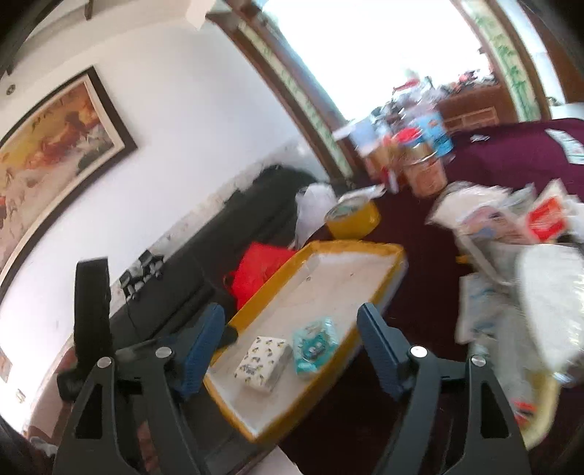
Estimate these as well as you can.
[request] Is it the case that the teal pack @ [314, 344] lies farther from the camera than point [245, 228]?
[reply] no
[request] From this vantage point, how far off is the white pack @ [263, 362]? Tell me briefly.
[reply] Roughly 246 mm from the viewpoint.
[request] What distance is there between the white pack @ [263, 362] and point [245, 228]? Tell me briefly.
[reply] 1108 mm
[request] Tell me how far into the scene point [299, 333] sits, measured from the camera. Tell me briefly.
[reply] Close to 268 mm.
[request] Measure point [148, 303] to the teal pack @ [314, 344], straight line. Tell me briefly.
[reply] Estimated: 1073 mm.
[request] Distance of point [148, 303] from the lens? Tell me briefly.
[reply] Depth: 967 mm.
[request] please estimate depth for point [148, 321]
Tell me briefly.
[reply] Its depth is about 922 mm.
[request] Can you tell how far point [148, 85] is from the camera? Tell me briefly.
[reply] 1048 mm or so.
